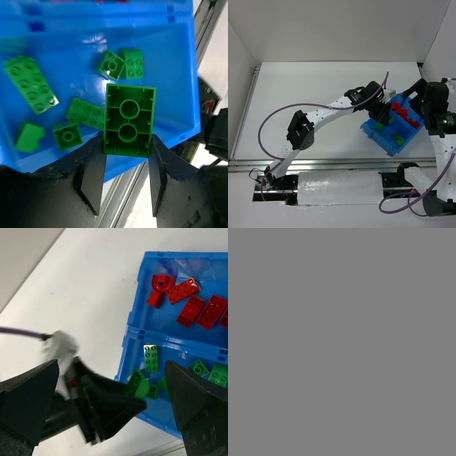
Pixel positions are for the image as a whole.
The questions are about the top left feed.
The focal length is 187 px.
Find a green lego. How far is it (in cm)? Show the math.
Position in the image: (128, 120)
Edge pixels: (125, 155), (131, 85)
Apparent span = √((131 - 125)² + (155 - 85)²) = 70 px
True span ≈ 4.8 cm
Depth = focal length · true span / apparent span = 187 · 4.8 / 70 = 12.8 cm
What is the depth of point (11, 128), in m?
0.222
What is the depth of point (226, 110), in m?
0.315
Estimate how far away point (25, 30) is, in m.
0.128
